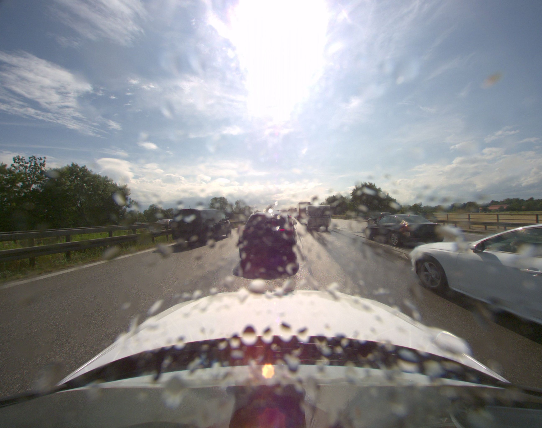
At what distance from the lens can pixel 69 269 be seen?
244 inches

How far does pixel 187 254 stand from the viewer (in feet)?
26.9

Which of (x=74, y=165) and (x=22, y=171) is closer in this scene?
(x=22, y=171)

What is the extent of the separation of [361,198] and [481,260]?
48.6 m

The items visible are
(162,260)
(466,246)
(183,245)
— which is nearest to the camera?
(466,246)

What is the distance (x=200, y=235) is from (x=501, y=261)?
10.3 m

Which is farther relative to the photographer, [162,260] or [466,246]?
[162,260]

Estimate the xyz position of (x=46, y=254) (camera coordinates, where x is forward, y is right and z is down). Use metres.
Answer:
(6.22, -7.01, 1.27)

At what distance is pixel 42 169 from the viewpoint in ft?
93.0

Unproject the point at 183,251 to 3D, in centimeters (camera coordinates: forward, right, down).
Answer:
(896, -402, 167)

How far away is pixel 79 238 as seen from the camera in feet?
28.8

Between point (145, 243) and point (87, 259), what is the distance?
3.39 m

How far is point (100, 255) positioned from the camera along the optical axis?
7710 millimetres

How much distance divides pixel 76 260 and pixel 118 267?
2268 millimetres

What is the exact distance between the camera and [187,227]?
10.4 m

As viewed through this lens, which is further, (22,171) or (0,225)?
(22,171)

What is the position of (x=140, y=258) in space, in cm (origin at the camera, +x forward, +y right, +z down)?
(741, -490, 166)

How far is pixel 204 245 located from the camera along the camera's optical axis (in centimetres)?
1040

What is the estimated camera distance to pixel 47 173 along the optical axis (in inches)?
1027

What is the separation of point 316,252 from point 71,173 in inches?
1509

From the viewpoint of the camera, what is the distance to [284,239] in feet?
19.5

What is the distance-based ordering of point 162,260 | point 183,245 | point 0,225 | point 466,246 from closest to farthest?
1. point 466,246
2. point 162,260
3. point 183,245
4. point 0,225

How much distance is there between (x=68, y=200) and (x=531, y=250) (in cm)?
4107
